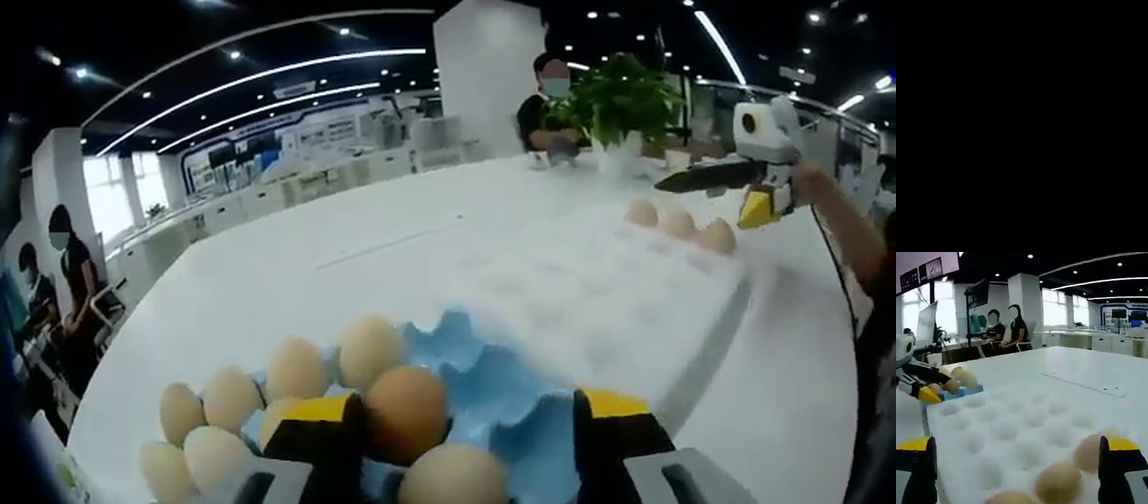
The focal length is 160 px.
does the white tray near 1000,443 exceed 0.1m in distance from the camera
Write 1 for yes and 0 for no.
1
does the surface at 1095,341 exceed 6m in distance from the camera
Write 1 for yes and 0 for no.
0
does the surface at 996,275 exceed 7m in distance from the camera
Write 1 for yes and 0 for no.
0
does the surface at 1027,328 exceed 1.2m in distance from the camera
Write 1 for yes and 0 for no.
1
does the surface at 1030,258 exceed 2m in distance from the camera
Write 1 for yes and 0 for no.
1
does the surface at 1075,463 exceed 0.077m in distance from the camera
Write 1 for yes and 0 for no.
1
